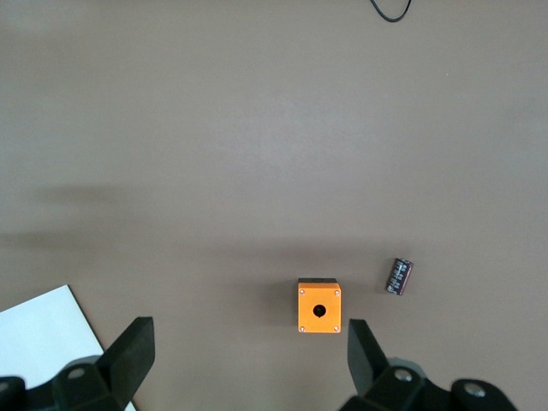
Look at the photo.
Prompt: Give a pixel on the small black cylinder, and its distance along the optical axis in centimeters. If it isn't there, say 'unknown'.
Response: (398, 276), 59cm

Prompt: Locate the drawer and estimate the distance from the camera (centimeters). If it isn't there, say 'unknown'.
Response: unknown

